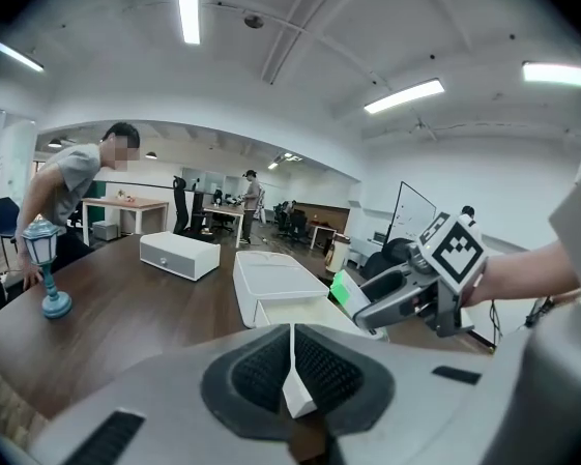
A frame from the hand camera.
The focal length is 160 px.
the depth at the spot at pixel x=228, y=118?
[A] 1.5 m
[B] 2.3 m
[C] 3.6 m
B
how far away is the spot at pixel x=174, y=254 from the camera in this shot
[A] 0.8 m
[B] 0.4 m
B
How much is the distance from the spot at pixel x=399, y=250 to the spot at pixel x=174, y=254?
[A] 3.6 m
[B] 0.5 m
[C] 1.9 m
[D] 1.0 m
D
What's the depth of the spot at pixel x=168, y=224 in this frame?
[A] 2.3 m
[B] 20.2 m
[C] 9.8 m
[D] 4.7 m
A
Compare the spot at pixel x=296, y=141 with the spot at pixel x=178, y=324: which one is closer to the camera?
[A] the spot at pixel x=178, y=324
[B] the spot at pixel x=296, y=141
A
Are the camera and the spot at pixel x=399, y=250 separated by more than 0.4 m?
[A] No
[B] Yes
B
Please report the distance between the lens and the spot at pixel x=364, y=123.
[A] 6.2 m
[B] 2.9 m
B
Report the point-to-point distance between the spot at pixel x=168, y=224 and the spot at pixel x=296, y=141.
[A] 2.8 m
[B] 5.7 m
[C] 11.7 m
A
